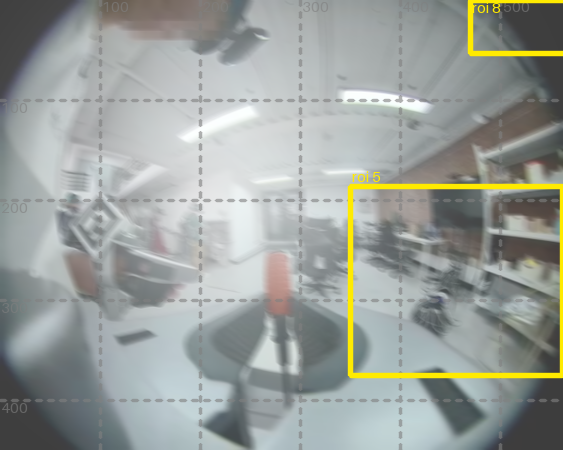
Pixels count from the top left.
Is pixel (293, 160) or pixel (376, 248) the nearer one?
pixel (376, 248)
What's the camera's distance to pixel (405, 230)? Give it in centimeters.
270
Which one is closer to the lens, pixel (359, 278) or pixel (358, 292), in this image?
pixel (358, 292)
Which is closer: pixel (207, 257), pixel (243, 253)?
pixel (207, 257)
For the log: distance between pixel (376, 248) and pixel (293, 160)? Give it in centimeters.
294
